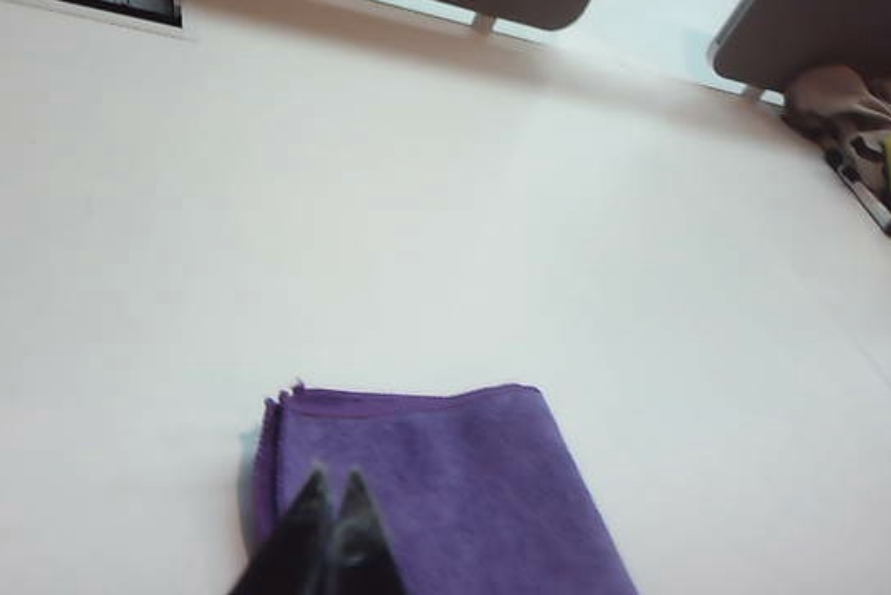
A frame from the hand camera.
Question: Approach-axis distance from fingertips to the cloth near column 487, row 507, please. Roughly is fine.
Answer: 16 centimeters.

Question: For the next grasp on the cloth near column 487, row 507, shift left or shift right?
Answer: Right.

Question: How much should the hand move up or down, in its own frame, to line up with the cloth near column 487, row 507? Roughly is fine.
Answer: 20 centimeters down.

